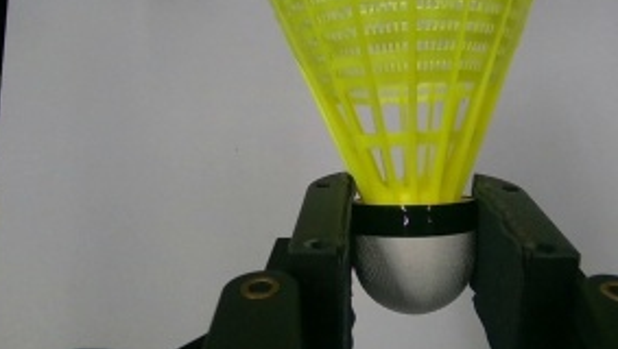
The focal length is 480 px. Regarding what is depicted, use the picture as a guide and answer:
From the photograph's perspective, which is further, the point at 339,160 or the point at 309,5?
the point at 339,160

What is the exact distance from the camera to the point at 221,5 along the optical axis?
0.30 metres

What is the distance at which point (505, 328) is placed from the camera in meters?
0.07

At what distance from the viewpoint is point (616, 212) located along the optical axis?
22.0 centimetres

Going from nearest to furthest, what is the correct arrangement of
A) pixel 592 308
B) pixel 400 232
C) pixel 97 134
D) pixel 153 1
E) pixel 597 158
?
pixel 592 308 < pixel 400 232 < pixel 597 158 < pixel 97 134 < pixel 153 1

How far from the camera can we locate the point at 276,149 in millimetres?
259

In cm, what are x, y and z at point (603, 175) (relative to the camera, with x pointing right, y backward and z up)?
(15.2, -22.8, 0.0)

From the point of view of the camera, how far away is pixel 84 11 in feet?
1.03

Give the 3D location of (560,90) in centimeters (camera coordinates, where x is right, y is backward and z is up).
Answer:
(14.0, -24.9, 4.7)

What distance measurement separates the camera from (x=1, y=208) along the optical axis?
0.27 meters

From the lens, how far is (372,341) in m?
0.21

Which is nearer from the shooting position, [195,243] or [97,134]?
[195,243]

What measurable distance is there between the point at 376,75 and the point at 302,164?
180mm

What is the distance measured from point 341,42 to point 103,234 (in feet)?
0.71

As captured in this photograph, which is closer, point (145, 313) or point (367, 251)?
point (367, 251)

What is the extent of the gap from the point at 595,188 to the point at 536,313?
0.19m

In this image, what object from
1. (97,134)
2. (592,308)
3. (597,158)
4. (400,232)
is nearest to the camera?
(592,308)

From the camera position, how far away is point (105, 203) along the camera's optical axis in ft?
0.86

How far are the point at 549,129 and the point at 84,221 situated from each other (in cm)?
24.9

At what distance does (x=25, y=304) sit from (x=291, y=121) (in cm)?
16.0

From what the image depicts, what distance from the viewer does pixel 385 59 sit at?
0.07m

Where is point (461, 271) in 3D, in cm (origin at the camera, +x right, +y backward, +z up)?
(2.8, -8.4, -1.8)
